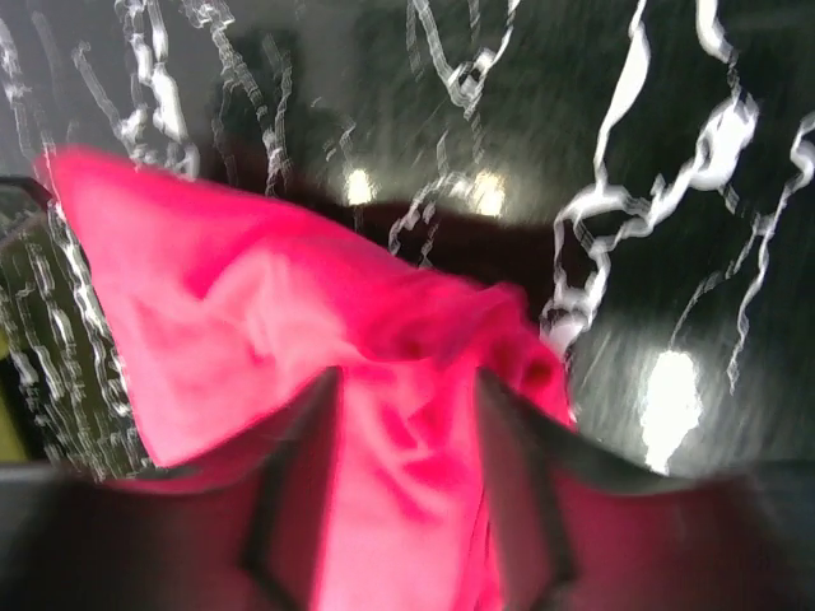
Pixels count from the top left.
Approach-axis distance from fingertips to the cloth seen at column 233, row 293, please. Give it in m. 0.041 meters
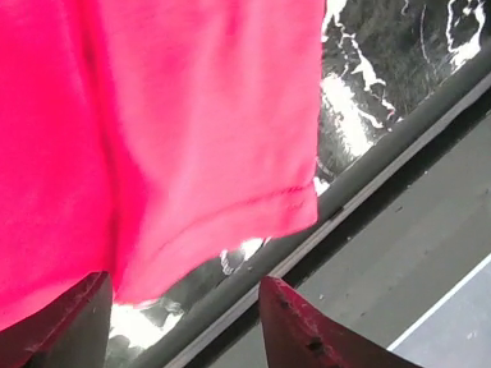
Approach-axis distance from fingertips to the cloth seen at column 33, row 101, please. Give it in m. 0.057 meters
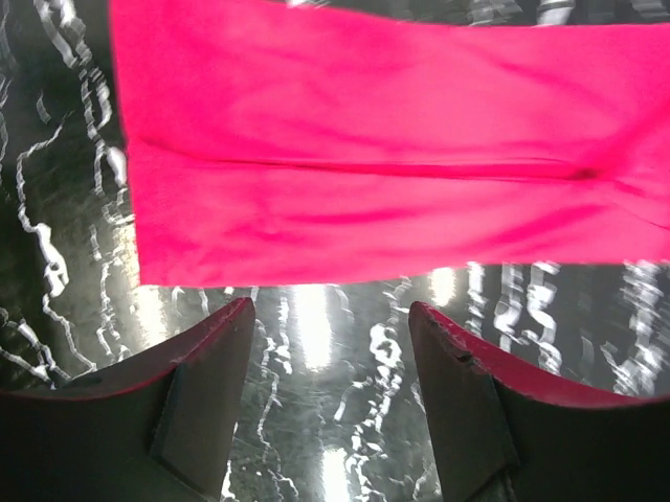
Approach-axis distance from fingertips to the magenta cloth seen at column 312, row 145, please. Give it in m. 0.184 meters
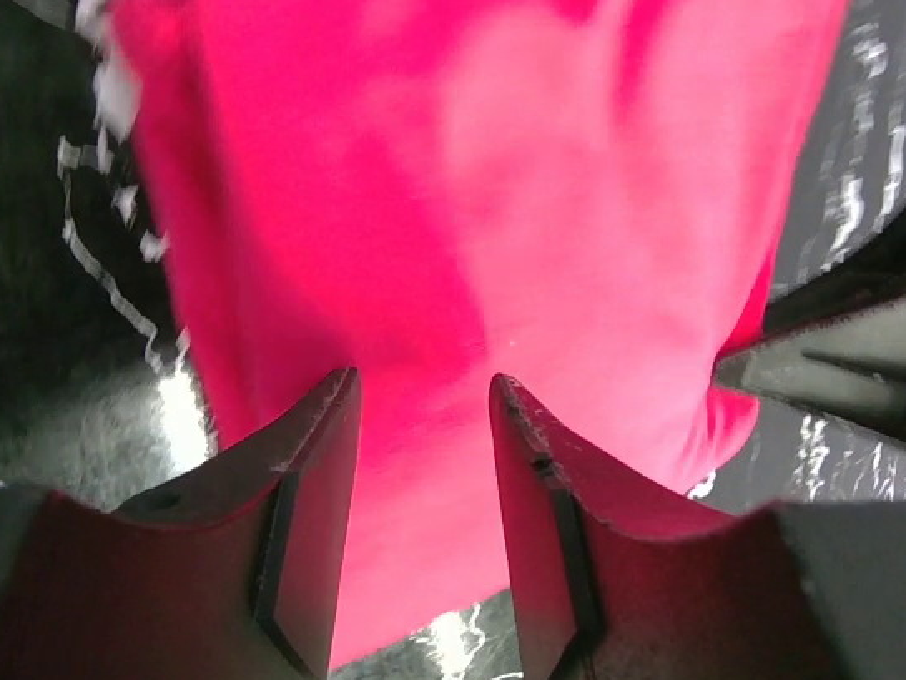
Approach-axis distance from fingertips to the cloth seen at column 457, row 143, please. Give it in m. 0.045 meters
